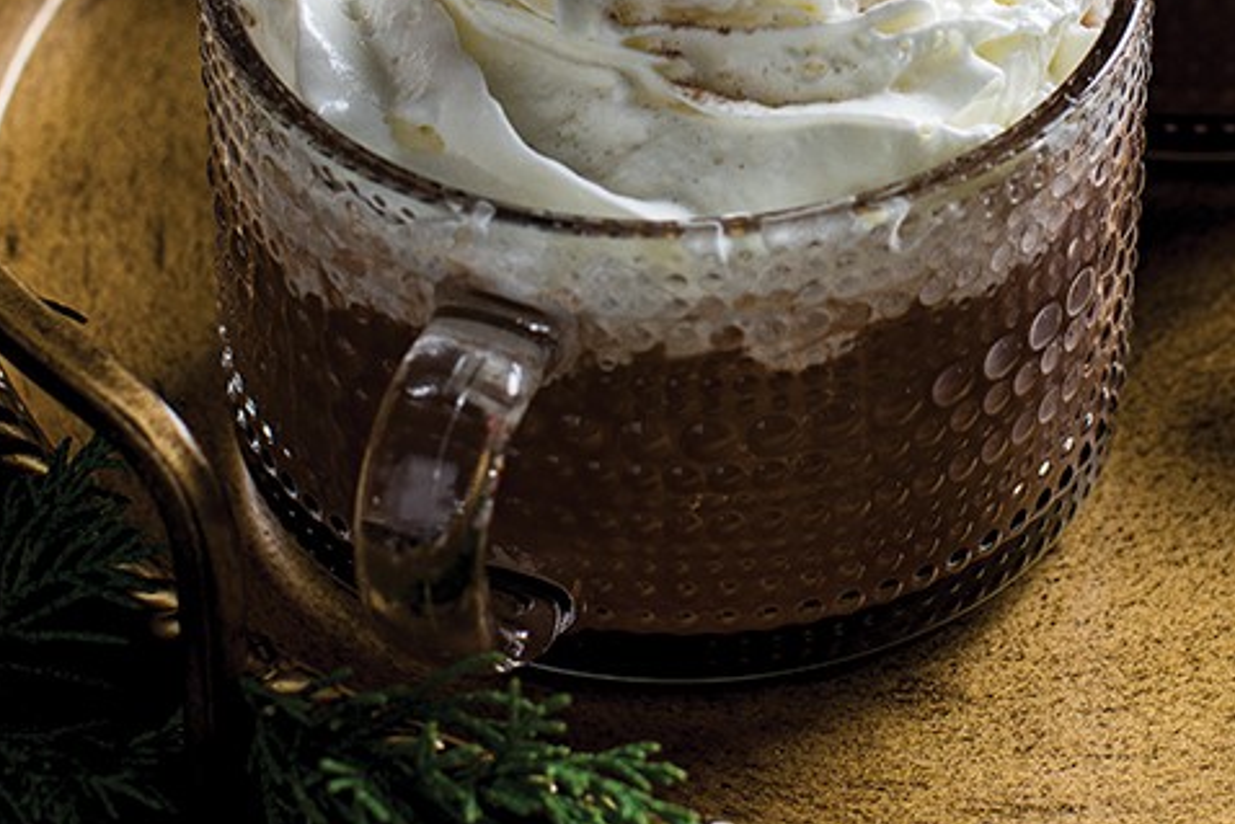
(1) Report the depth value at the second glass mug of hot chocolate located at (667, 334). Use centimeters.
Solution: 54 cm
